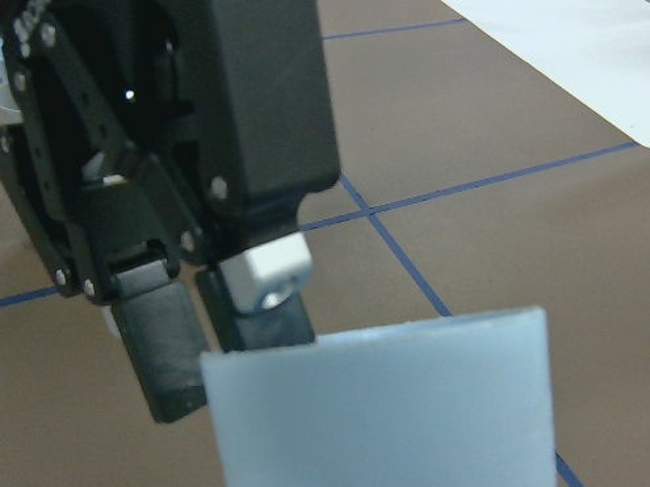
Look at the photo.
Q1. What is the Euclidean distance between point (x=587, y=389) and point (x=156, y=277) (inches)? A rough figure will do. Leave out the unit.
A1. 16

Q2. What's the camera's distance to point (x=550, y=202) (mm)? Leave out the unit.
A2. 676

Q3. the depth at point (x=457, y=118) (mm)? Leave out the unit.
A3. 801

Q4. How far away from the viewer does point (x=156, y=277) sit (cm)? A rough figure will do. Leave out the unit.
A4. 19

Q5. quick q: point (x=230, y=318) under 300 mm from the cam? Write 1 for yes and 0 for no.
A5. 1

